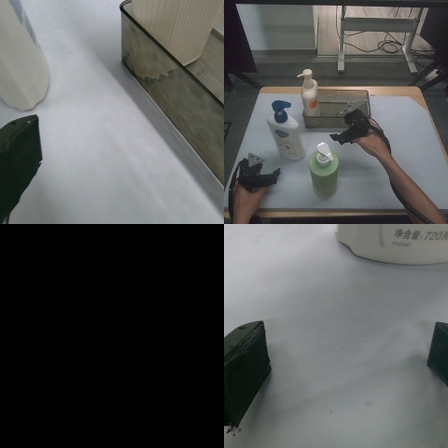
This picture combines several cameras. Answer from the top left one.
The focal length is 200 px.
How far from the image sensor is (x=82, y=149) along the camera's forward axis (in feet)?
0.680

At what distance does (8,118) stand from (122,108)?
12.7 centimetres

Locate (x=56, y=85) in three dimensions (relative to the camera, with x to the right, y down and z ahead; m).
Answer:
(-0.067, -0.032, 0.248)

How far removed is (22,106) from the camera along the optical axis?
0.224 metres

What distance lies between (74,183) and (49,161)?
0.112ft

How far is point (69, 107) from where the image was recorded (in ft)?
0.762

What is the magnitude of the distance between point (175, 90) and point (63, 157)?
0.412ft

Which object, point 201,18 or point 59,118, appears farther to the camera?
point 59,118

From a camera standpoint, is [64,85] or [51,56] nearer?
[64,85]

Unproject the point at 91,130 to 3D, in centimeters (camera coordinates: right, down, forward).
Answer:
(-2.2, 2.0, 21.7)

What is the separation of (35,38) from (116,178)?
0.166 meters

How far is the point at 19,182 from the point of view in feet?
0.245

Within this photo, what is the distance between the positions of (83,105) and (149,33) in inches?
4.10

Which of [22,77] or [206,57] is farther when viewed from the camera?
[206,57]

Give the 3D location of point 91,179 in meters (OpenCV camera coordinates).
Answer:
(-0.019, 0.064, 0.193)

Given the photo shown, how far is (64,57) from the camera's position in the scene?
270mm

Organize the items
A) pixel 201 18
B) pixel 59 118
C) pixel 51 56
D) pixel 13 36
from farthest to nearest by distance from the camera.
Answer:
pixel 51 56
pixel 59 118
pixel 201 18
pixel 13 36

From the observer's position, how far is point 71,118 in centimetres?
22.5

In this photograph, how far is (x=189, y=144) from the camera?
20.6 centimetres

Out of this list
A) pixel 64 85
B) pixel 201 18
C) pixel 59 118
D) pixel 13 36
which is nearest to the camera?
pixel 13 36

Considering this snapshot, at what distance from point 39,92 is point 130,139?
11.2 cm

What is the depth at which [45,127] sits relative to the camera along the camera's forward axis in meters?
0.221

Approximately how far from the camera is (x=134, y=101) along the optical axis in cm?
23.3
